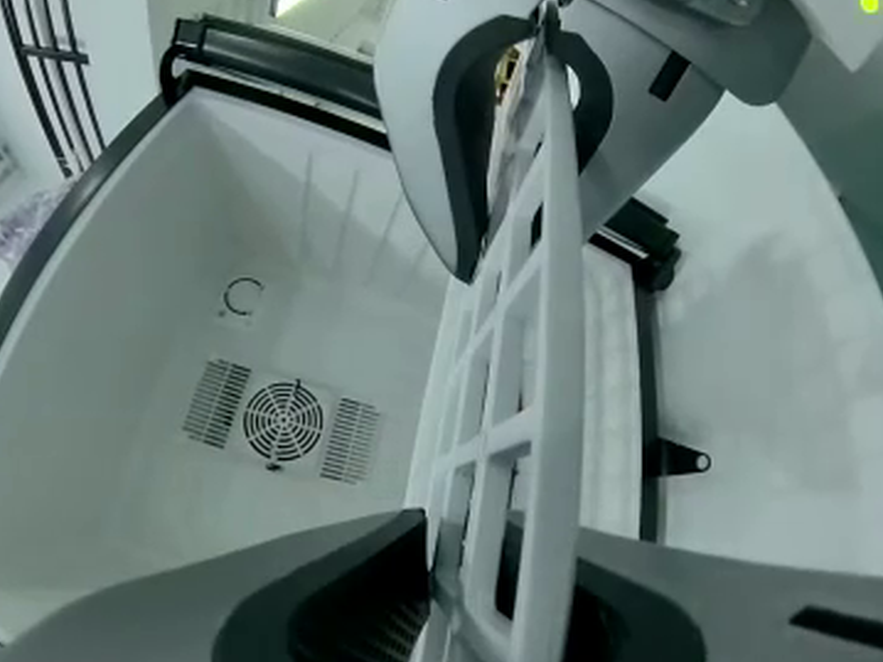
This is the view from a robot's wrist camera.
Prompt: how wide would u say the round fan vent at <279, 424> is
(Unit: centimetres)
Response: 8.1 cm

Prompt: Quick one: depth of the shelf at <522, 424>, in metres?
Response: 0.078 m

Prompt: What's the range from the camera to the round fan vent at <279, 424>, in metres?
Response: 0.352 m

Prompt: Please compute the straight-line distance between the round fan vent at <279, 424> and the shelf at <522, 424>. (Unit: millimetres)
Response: 340 mm

